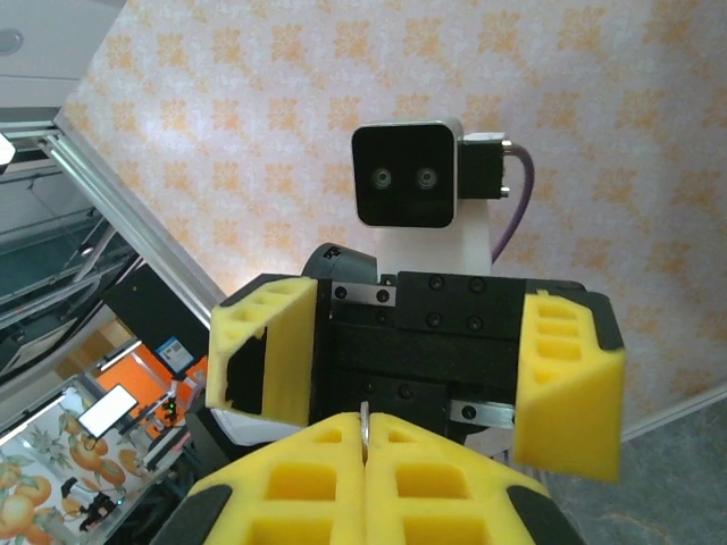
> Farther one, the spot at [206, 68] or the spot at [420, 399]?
The spot at [206, 68]
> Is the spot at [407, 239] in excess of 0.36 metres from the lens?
No
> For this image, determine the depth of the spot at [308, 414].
0.169 metres
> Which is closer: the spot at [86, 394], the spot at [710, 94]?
The spot at [710, 94]
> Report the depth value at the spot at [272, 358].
0.140 metres
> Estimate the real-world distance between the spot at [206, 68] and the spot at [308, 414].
0.640 metres
